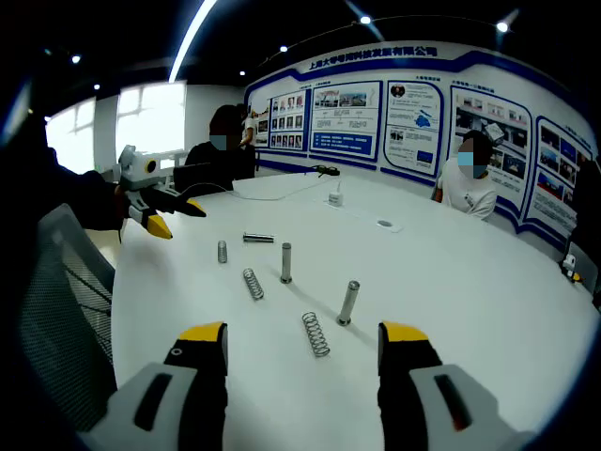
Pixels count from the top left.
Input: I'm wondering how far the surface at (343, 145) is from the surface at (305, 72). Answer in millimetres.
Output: 1522 mm
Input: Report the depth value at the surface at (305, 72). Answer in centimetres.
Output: 245.7 cm
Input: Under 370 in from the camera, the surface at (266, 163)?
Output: Yes
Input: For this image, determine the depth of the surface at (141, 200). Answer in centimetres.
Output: 23.7 cm
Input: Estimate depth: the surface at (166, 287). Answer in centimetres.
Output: 22.3 cm
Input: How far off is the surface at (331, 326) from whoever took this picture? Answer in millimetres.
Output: 201 mm
